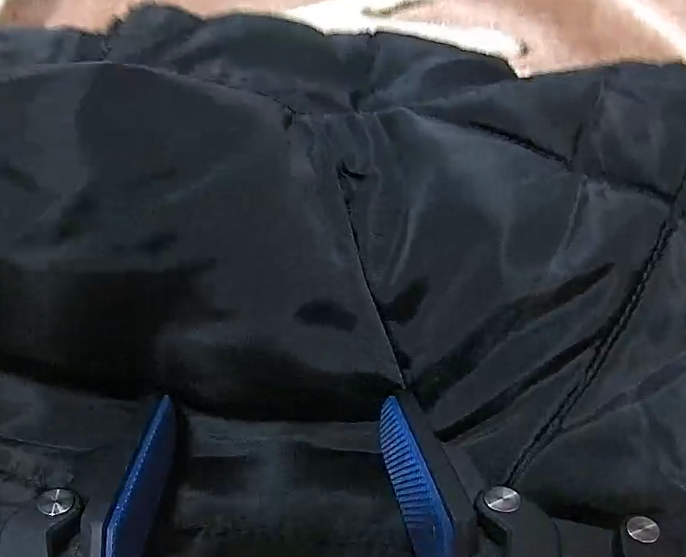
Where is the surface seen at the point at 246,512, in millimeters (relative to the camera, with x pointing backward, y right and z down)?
(-100, -20, 52)

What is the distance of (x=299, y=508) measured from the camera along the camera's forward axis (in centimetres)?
10.2

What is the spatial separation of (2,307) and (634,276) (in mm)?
167

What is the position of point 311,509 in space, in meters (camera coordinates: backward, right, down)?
(-0.102, -0.006, 0.051)

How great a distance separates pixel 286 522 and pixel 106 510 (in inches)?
1.74

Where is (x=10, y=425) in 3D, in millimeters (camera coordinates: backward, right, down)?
(-103, -84, 38)

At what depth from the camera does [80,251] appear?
104mm

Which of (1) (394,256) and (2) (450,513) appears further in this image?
(1) (394,256)

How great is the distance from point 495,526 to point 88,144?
0.12 meters

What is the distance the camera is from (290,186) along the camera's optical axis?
0.390 ft

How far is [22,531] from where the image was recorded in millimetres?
58

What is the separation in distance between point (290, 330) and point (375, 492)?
0.04 m

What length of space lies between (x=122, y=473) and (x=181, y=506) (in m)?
0.03

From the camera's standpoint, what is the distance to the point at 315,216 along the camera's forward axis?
11.9 cm

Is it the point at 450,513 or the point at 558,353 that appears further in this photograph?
the point at 558,353

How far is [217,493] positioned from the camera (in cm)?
10.2

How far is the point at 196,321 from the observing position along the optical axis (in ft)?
0.36

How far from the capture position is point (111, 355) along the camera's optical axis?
0.355 feet

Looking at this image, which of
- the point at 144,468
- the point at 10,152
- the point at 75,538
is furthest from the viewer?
the point at 10,152

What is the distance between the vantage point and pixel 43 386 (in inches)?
4.27

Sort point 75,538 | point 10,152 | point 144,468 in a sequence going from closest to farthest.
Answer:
point 75,538 → point 144,468 → point 10,152

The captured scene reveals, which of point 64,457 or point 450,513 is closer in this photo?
point 450,513

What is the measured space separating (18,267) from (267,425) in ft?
0.24
